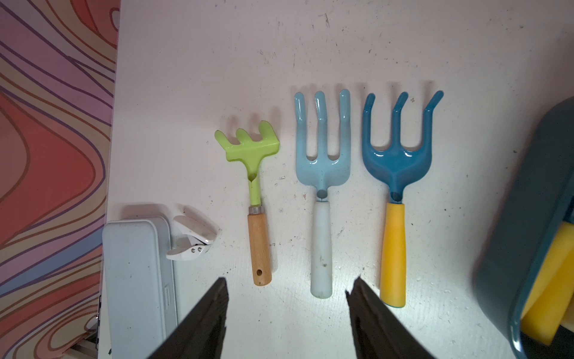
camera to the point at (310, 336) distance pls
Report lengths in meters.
0.250 meters

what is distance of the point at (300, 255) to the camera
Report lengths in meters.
0.251 meters

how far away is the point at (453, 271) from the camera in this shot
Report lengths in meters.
0.218 meters

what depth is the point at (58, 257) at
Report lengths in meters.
0.314 meters

